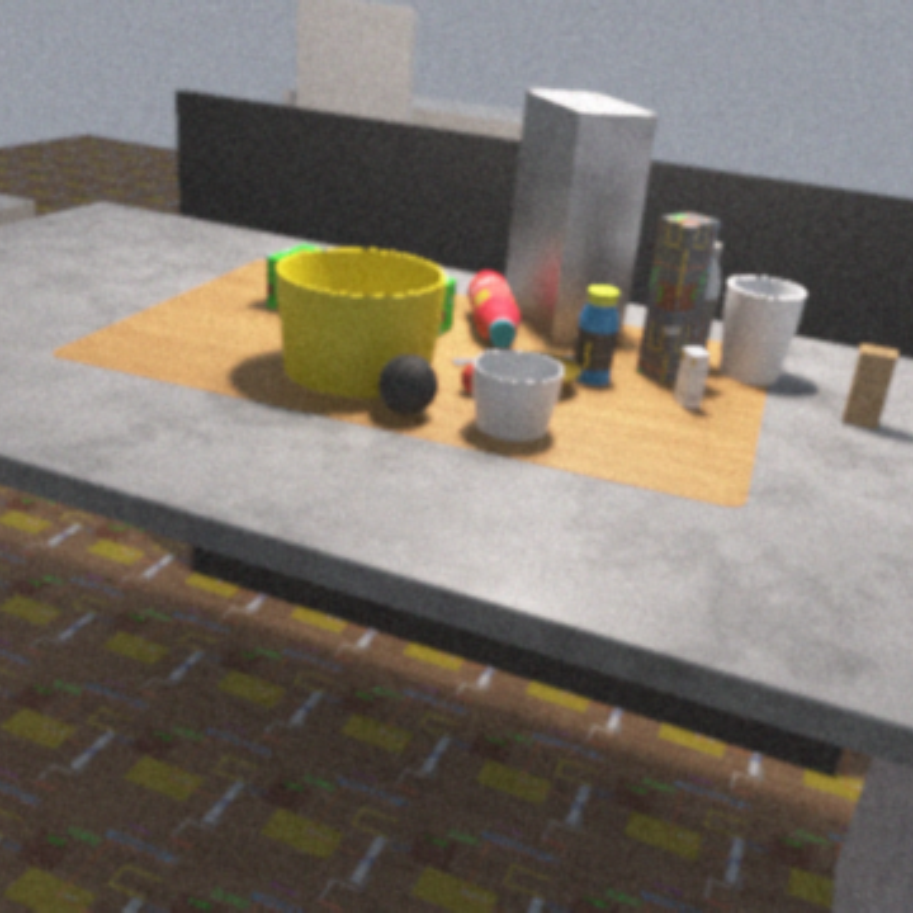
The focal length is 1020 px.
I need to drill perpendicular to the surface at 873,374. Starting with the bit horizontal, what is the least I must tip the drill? 0°
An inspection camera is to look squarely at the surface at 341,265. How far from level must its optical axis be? 2°
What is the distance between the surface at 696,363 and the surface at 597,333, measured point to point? 10.6 cm
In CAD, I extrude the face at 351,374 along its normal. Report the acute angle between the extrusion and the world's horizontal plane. 6°
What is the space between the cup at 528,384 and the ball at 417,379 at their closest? 3.2 cm
